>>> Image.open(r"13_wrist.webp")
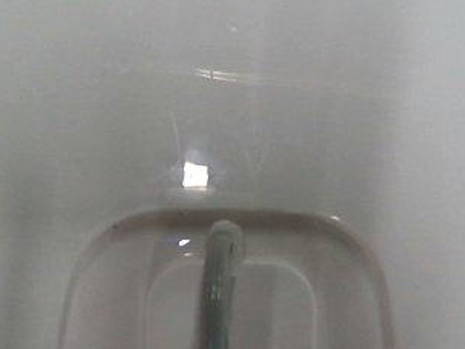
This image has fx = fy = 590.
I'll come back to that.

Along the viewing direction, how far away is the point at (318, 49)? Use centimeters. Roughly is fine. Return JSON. {"answer_cm": 18}
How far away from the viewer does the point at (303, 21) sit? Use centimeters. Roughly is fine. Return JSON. {"answer_cm": 18}
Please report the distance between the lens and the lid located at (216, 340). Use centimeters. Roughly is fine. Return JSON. {"answer_cm": 14}
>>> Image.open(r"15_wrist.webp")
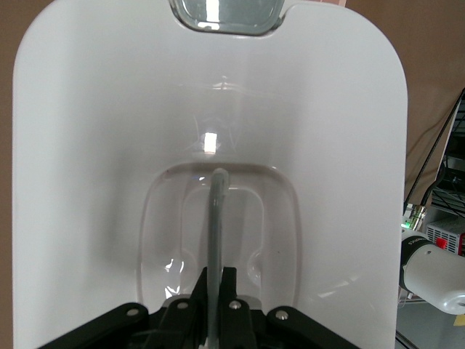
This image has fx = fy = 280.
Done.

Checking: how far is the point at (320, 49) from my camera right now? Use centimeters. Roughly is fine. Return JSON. {"answer_cm": 19}
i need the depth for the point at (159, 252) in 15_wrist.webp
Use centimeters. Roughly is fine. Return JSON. {"answer_cm": 19}
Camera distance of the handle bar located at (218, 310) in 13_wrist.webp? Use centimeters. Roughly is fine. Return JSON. {"answer_cm": 14}
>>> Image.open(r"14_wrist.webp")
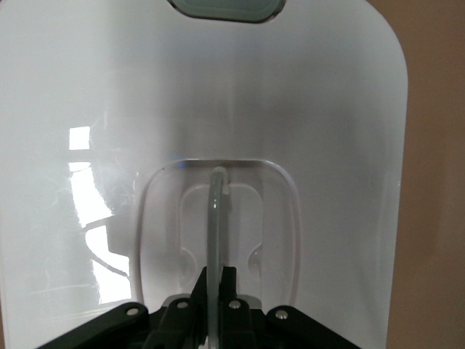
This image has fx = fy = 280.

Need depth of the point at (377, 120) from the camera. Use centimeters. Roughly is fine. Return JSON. {"answer_cm": 19}
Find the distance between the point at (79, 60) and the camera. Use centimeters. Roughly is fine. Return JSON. {"answer_cm": 14}
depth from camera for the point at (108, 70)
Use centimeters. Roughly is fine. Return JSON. {"answer_cm": 14}
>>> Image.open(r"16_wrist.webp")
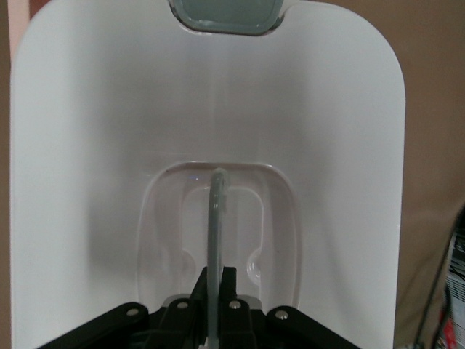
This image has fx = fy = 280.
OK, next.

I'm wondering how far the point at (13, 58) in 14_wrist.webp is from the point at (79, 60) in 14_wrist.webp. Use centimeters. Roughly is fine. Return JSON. {"answer_cm": 3}
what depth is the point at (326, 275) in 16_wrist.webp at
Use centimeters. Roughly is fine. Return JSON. {"answer_cm": 20}
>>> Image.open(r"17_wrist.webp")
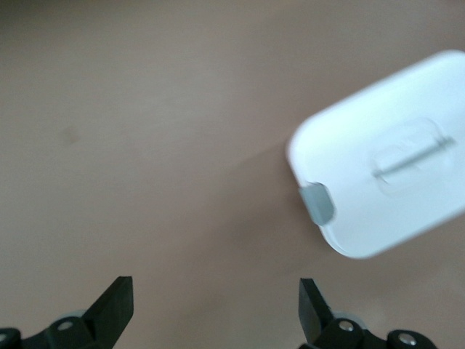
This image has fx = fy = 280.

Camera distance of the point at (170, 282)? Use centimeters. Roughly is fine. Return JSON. {"answer_cm": 55}
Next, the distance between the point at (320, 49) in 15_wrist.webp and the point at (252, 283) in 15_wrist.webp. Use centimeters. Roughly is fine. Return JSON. {"answer_cm": 17}
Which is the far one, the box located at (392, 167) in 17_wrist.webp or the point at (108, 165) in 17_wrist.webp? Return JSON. {"answer": "point at (108, 165) in 17_wrist.webp"}
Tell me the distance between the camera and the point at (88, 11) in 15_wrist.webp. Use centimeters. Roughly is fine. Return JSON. {"answer_cm": 16}
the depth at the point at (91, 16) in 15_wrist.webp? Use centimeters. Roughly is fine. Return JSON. {"answer_cm": 16}
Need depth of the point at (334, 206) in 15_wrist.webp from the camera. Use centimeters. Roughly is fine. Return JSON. {"answer_cm": 20}
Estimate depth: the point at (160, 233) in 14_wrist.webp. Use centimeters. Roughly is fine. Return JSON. {"answer_cm": 16}
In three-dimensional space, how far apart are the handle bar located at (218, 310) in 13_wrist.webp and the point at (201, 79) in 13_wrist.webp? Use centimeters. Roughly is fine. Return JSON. {"answer_cm": 7}
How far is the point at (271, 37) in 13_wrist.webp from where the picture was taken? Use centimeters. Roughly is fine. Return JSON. {"answer_cm": 18}
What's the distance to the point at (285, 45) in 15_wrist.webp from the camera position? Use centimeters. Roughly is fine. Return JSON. {"answer_cm": 18}
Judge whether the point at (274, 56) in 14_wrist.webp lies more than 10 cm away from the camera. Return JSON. {"answer": true}
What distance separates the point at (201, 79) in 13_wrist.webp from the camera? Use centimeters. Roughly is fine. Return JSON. {"answer_cm": 18}
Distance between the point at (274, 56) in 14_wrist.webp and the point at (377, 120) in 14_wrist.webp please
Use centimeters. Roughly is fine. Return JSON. {"answer_cm": 9}
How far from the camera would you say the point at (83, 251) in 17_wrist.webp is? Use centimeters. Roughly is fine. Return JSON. {"answer_cm": 52}
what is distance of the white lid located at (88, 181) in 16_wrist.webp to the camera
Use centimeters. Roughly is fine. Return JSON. {"answer_cm": 18}
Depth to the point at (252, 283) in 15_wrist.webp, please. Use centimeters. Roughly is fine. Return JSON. {"answer_cm": 20}
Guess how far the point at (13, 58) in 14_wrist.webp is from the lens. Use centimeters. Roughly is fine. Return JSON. {"answer_cm": 13}
